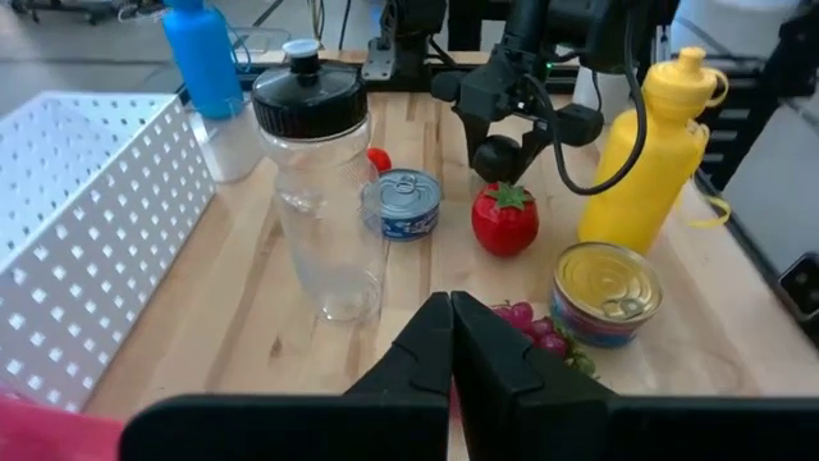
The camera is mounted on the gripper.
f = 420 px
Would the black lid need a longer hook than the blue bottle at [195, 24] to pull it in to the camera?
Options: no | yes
no
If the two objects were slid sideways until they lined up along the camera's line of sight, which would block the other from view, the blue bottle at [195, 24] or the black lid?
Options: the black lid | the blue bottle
the black lid
